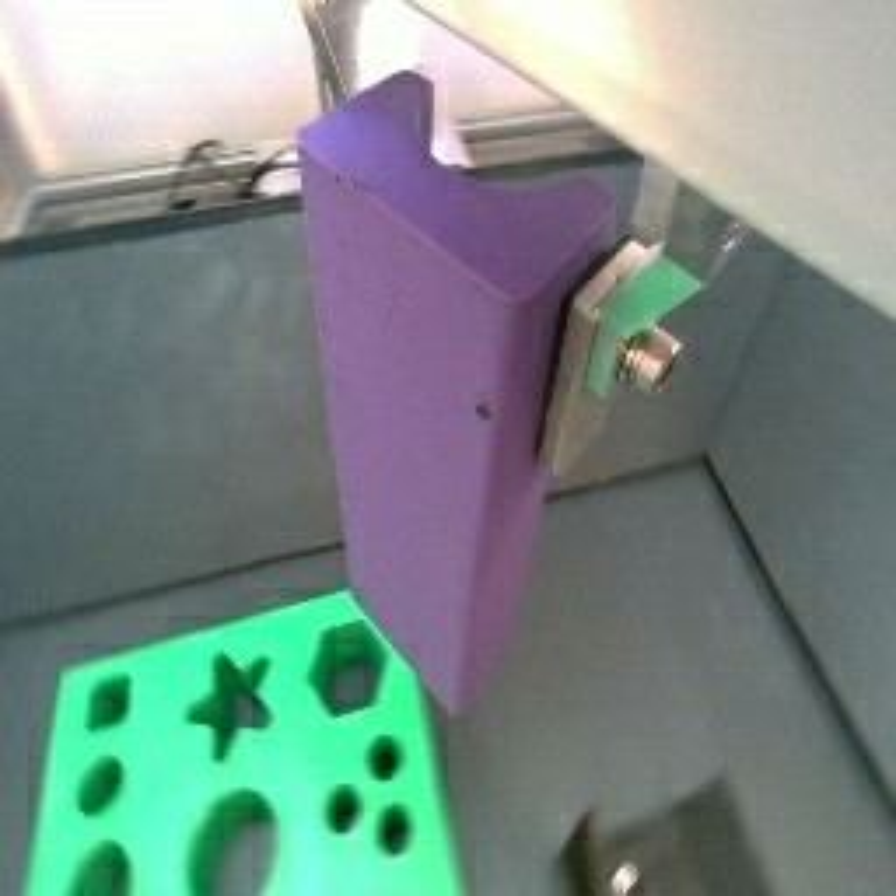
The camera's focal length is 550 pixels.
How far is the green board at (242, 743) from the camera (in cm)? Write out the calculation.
Actual size ≈ 23.6 cm
Edge pixels: (54, 743), (432, 743)
Apparent size = 432 − 54 = 378 px
Depth = focal length × actual size ÷ apparent size = 550 × 23.6 ÷ 378 = 34.3 cm
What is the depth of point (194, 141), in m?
0.860
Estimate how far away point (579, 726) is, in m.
0.396
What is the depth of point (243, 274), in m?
0.431
